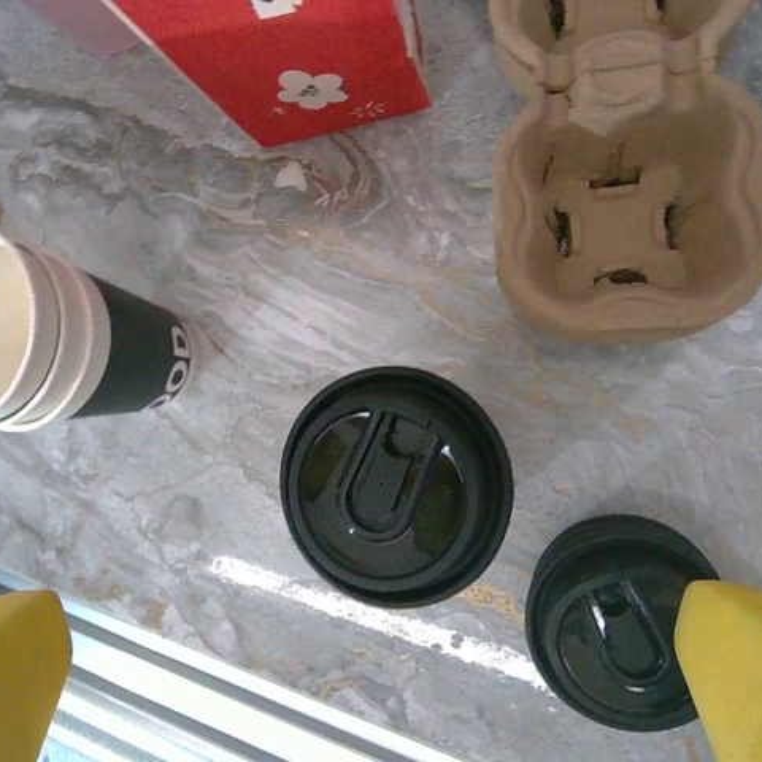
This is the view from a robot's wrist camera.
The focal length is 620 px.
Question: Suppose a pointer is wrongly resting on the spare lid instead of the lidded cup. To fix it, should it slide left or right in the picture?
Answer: Left

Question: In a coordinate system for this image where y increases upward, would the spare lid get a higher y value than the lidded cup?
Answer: No

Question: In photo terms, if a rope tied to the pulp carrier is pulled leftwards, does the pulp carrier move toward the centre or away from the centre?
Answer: Toward the centre

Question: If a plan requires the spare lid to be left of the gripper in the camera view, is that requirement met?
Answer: No

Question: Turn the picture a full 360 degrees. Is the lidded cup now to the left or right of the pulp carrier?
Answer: Left

